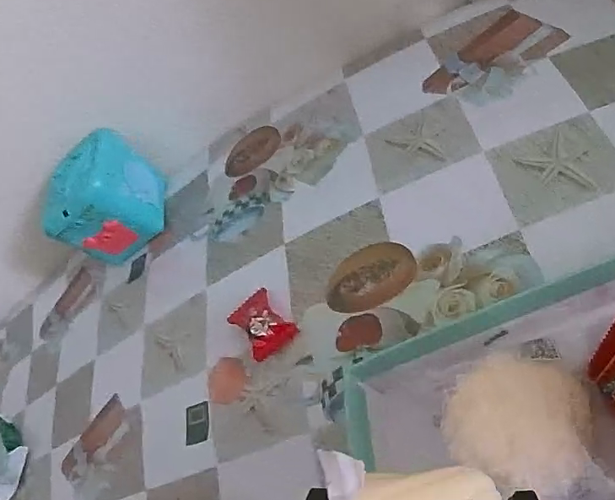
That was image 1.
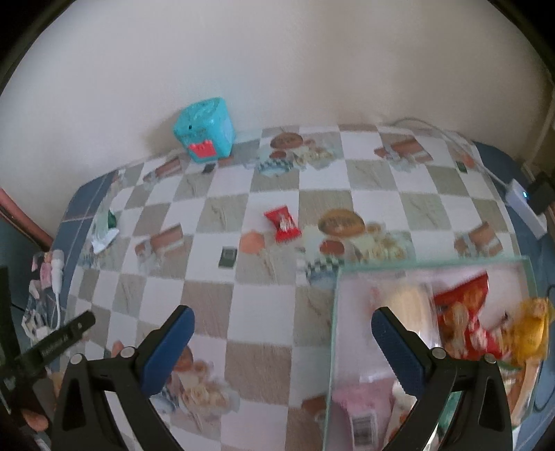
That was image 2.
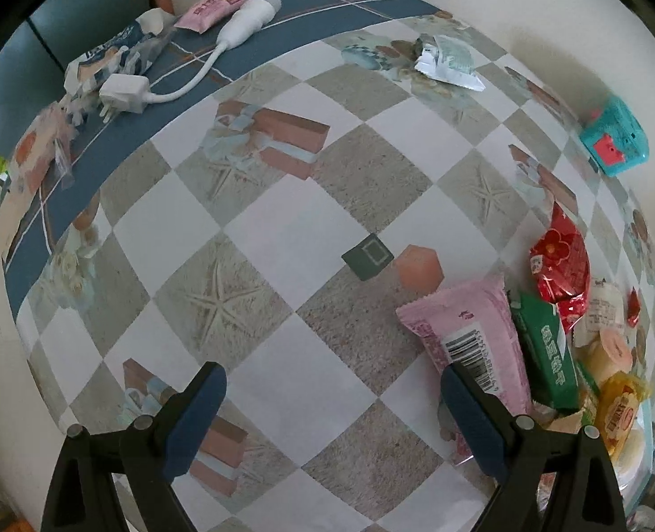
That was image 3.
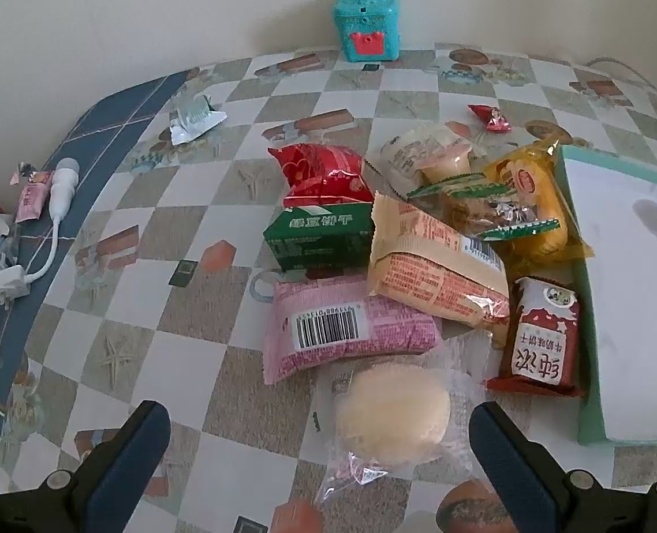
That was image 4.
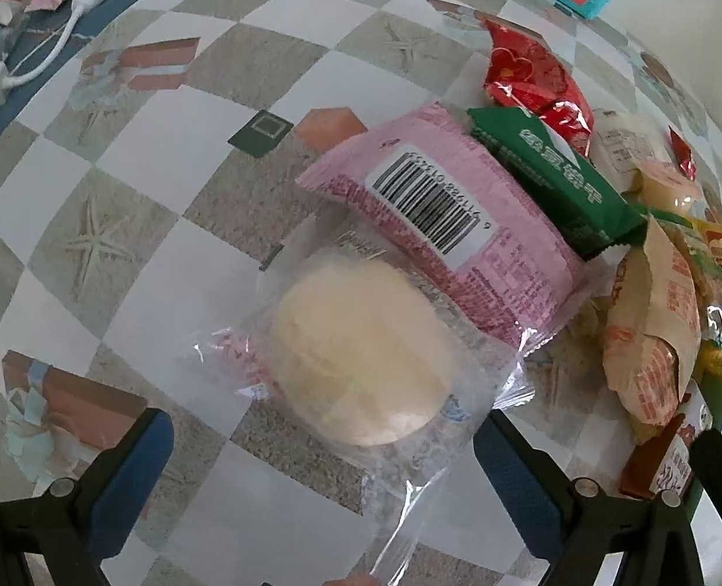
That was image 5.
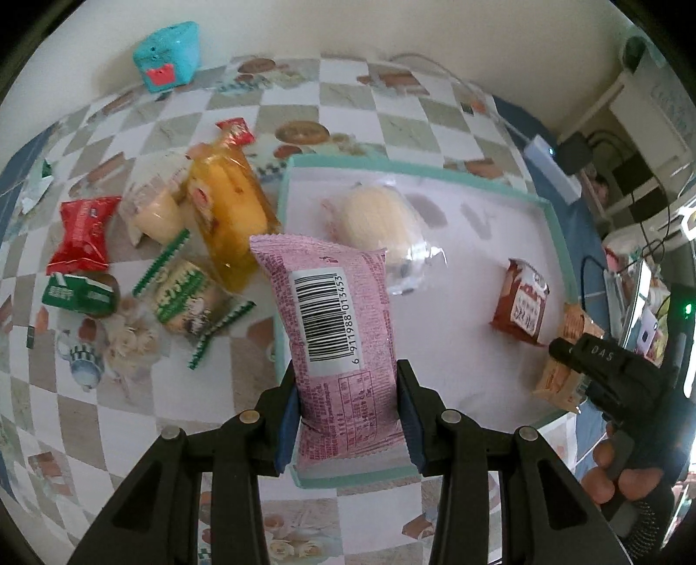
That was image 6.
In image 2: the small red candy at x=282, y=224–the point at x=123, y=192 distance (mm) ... 368
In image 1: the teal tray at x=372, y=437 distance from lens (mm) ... 213
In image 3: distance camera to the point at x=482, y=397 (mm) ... 76
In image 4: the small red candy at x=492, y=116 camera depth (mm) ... 288
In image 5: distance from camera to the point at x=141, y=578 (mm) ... 91
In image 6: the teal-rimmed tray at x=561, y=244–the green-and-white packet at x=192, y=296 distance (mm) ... 355
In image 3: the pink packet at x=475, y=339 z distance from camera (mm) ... 110
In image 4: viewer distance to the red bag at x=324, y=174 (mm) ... 242
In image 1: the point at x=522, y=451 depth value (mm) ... 150
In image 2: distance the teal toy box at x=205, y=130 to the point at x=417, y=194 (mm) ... 306
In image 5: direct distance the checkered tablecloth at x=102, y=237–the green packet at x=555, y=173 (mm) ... 183
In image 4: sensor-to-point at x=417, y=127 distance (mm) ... 317
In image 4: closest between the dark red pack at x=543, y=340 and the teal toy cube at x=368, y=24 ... dark red pack
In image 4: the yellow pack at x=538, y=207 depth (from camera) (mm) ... 188
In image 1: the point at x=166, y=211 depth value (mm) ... 440
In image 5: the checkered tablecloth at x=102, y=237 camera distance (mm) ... 124
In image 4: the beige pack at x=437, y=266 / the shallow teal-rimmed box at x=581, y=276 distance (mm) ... 112
